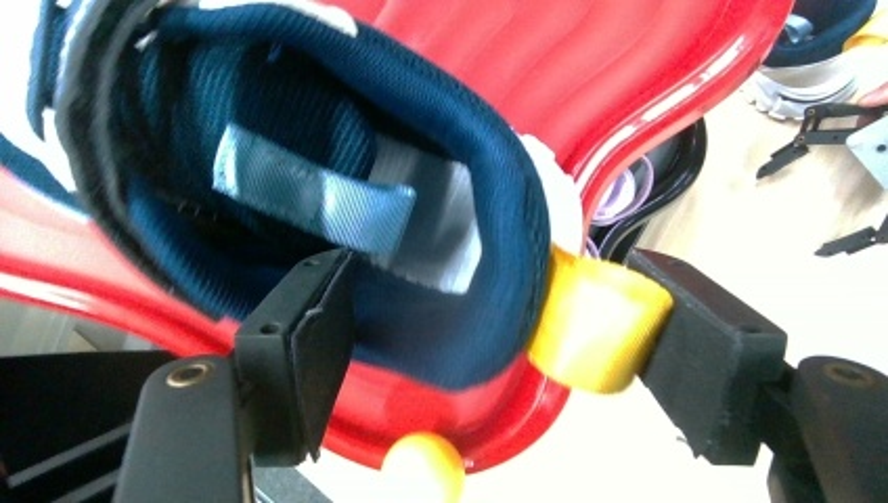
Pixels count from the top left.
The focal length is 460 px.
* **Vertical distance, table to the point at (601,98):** 31.3 cm.
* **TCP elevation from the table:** 38.9 cm.
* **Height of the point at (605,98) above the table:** 31.3 cm.
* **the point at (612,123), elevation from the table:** 31.2 cm.
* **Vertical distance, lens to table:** 49.9 cm.
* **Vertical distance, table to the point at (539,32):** 32.7 cm.
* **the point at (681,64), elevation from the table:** 30.9 cm.
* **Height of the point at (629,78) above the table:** 31.2 cm.
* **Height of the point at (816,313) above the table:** 0.0 cm.
